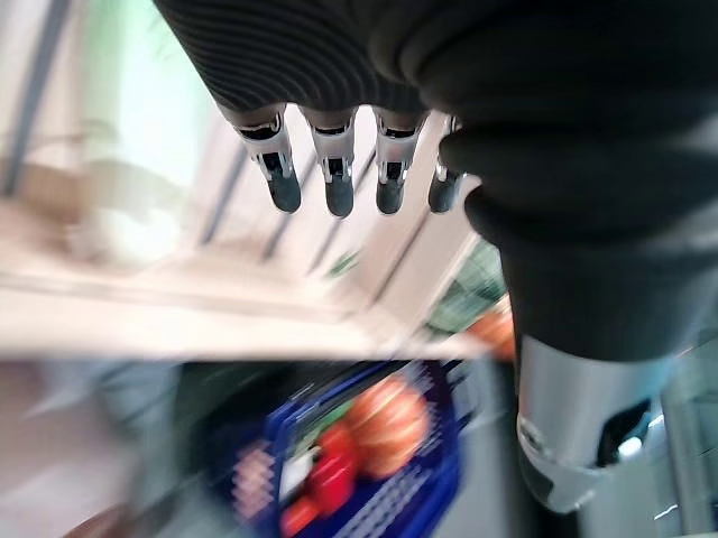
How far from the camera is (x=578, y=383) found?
75mm

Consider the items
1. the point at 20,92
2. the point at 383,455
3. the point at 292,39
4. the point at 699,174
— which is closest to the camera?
the point at 699,174

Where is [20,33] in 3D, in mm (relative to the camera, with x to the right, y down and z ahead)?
(-227, -169, 224)

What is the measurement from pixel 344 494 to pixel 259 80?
71.2 cm

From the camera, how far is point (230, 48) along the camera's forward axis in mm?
76

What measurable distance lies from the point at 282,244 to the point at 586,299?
1.346 ft

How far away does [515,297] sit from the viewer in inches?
3.04

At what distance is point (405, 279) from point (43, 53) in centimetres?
39.6

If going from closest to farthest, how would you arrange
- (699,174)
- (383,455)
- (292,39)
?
(699,174)
(292,39)
(383,455)

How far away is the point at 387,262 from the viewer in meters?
0.498

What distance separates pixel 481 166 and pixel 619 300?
35 millimetres

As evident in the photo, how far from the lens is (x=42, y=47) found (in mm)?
235

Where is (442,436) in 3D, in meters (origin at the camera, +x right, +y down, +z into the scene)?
(0.168, 0.324, 0.774)

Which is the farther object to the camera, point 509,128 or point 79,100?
point 79,100

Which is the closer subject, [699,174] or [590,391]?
[699,174]

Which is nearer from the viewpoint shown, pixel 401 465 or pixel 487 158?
pixel 487 158

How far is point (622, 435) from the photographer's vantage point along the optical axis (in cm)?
7.6

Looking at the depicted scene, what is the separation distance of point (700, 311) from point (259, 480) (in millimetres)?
478

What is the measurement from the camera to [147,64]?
0.244m

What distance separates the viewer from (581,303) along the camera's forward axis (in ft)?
0.221

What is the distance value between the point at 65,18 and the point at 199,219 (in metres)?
0.170

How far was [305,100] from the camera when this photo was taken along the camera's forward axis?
90 mm

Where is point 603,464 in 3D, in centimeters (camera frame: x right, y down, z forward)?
(5.4, 4.0, 8.1)
